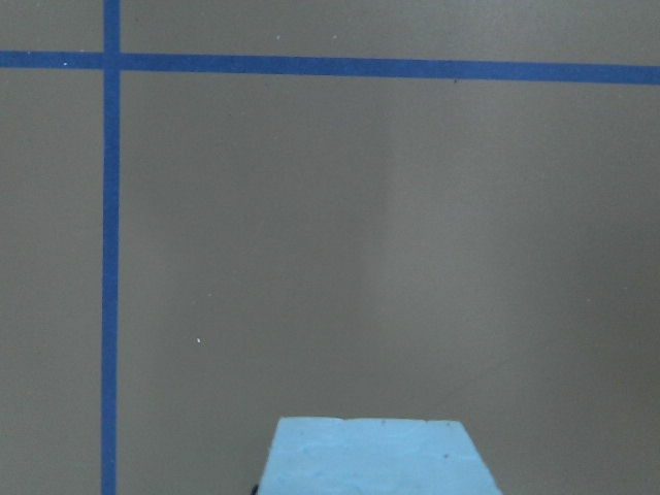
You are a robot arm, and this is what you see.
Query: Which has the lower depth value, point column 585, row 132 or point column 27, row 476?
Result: point column 585, row 132
